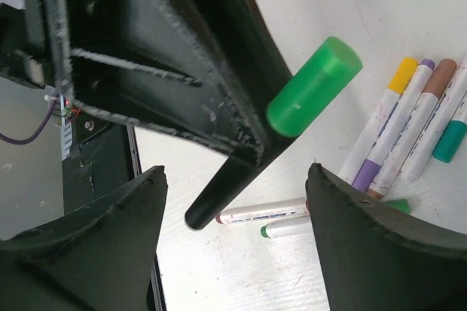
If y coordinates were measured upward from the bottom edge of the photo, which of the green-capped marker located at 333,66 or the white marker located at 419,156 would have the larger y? the green-capped marker
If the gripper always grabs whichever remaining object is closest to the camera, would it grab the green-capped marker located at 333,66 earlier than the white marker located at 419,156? yes
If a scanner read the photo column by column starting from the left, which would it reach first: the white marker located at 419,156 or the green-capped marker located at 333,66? the green-capped marker
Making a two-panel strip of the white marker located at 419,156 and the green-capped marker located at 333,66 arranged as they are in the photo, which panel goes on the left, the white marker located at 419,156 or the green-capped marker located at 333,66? the green-capped marker
